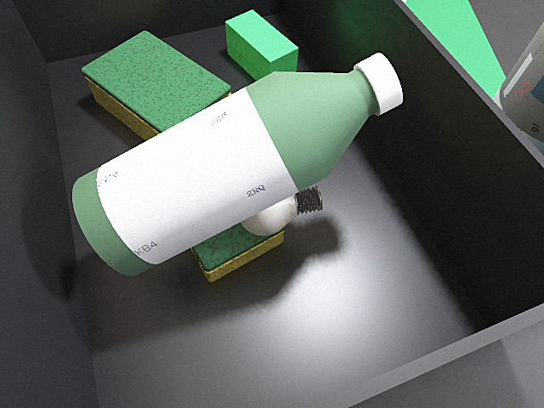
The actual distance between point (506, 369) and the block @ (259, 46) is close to 31.1cm.
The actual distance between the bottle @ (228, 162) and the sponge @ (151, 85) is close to 17.2cm.
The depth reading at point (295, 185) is 20.7cm.
